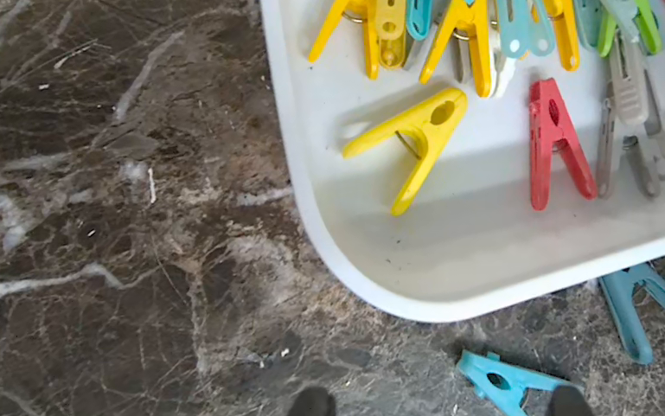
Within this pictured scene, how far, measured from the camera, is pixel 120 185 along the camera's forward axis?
242 millimetres

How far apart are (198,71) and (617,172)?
0.20 m

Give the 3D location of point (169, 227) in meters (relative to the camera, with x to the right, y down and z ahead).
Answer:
(-0.060, 0.004, 0.243)

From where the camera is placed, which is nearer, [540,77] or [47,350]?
[47,350]

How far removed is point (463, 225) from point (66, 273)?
0.502 ft

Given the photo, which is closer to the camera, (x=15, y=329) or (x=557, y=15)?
(x=15, y=329)

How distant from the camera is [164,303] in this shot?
24.2 centimetres

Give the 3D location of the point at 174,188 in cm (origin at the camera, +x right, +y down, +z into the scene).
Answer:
(-5.9, -0.9, 24.4)

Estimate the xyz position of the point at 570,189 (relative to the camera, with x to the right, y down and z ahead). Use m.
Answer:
(0.112, -0.008, 0.261)

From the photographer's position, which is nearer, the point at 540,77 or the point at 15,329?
the point at 15,329

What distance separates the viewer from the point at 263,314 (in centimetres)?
24.6

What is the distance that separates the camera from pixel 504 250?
245mm

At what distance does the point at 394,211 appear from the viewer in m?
0.24

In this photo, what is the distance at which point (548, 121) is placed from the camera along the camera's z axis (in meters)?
0.25

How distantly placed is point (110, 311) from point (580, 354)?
0.19 metres

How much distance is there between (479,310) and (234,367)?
0.334 feet

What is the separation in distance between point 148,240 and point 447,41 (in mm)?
137

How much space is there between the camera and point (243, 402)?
0.24 m

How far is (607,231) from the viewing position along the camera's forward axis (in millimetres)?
244

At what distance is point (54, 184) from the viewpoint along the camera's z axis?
23.9 centimetres

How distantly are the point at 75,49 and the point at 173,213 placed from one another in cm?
7.1
